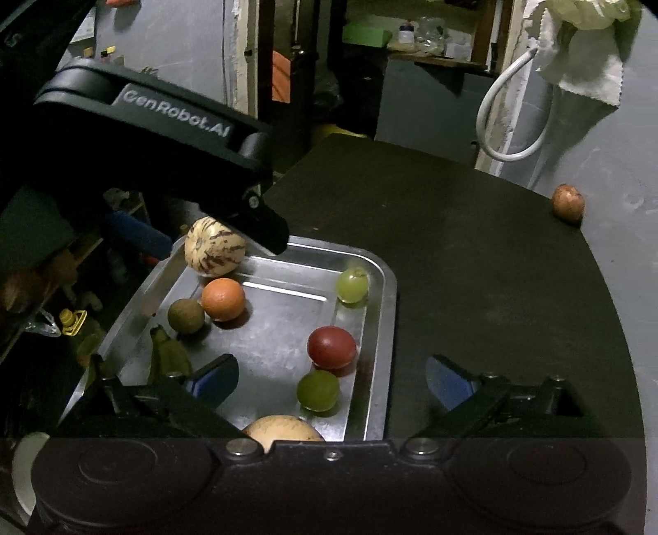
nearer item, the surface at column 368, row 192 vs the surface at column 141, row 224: surface at column 141, row 224
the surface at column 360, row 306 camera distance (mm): 248
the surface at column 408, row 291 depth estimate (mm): 267
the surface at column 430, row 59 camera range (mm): 822
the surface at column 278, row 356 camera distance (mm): 213
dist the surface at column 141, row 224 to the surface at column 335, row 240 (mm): 186
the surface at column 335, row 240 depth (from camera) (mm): 306
